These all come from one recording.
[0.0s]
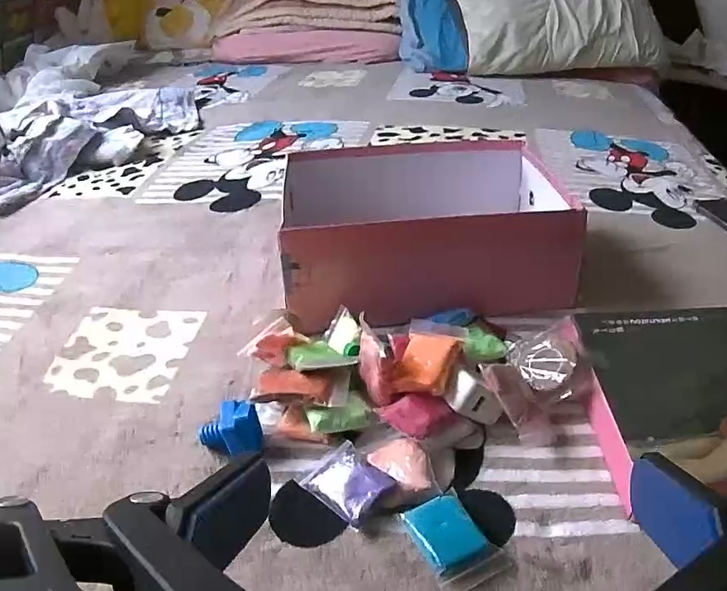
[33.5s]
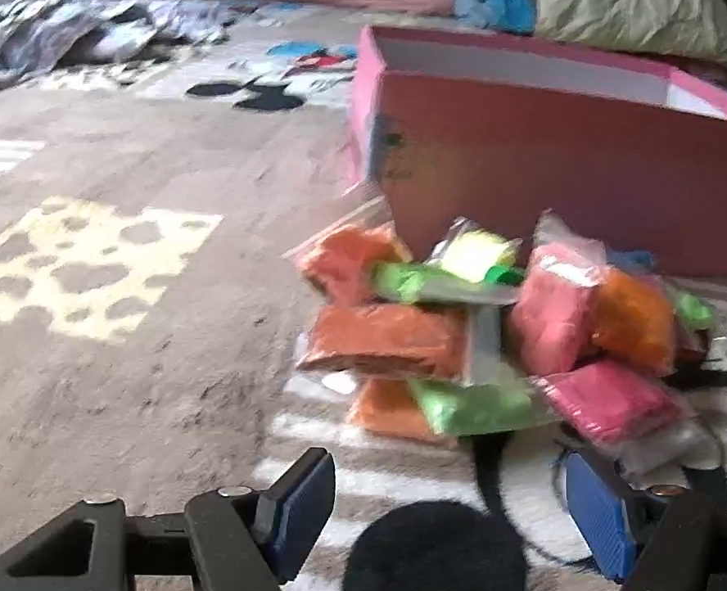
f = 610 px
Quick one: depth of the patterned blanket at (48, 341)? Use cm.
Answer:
about 26.6 centimeters
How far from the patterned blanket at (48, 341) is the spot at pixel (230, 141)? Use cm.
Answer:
about 28.1 centimeters
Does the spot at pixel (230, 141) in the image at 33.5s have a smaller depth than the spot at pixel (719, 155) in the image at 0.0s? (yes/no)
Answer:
yes
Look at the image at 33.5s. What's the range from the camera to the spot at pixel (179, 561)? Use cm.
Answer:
about 9.1 centimeters
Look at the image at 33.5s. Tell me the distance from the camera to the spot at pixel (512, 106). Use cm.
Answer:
about 29.9 centimeters
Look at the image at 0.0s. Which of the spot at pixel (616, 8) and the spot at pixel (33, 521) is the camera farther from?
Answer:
the spot at pixel (616, 8)
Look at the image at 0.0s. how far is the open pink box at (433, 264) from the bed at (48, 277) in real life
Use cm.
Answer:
about 47.7 centimeters
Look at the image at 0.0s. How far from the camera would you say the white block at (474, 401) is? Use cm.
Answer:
about 44.2 centimeters
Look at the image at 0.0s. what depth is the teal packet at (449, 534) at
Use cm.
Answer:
about 36.7 centimeters
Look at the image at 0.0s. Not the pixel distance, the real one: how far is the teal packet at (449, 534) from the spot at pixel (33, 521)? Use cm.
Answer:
about 32.3 centimeters
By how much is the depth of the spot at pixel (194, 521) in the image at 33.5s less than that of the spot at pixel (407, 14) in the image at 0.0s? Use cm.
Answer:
137.3 centimeters
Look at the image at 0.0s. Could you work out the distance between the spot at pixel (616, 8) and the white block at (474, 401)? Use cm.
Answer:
about 137.3 centimeters
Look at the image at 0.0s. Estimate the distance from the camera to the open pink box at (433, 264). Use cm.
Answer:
about 54.2 centimeters
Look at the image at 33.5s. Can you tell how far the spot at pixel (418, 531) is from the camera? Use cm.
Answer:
about 19.8 centimeters
